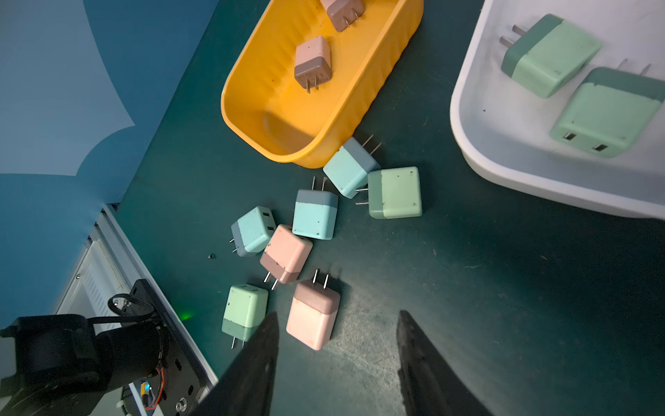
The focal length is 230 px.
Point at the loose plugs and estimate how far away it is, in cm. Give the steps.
Position in the image: (315, 215)
Edges: (295, 204), (337, 210)
Size in pixels = sqrt((337 - 295)**2 + (210 - 204)**2) = 42 px
True size ~ 4.5 cm
Depth = focal length * true size / size in pixels = 230 * 4.5 / 42 = 24.6 cm
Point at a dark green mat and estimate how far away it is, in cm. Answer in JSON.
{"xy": [467, 270], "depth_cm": 19.7}
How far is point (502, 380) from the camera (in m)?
0.174
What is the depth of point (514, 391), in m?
0.170
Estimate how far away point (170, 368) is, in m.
0.299
